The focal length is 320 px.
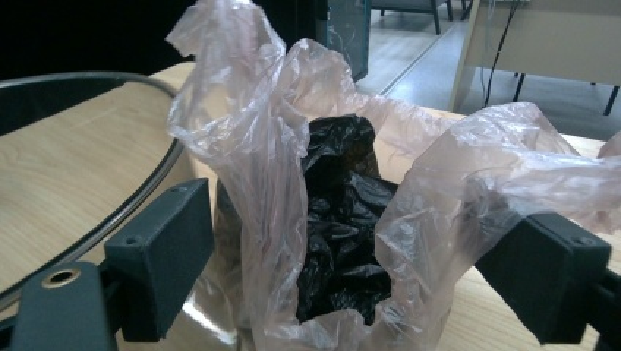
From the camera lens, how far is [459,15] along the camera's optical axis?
3.37 meters

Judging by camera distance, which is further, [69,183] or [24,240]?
[69,183]

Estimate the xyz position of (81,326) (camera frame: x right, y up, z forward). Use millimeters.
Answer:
(-35, -23, 48)

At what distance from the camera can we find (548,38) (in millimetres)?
1205

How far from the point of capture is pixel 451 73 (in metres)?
2.19

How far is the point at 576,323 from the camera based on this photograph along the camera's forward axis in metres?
0.07

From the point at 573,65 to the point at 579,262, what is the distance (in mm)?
1562

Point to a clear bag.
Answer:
(308, 168)

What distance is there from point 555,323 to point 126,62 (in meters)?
1.41

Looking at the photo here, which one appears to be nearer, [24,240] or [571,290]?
[571,290]

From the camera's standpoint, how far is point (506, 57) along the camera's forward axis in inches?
51.38

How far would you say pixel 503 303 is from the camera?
0.22 metres

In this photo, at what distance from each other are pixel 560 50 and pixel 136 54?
63.43 inches

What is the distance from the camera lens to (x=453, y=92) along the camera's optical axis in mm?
1539

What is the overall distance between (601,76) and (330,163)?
5.026ft

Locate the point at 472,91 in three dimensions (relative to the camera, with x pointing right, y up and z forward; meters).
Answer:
(0.952, 0.492, 1.857)

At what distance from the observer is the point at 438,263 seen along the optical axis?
0.09m
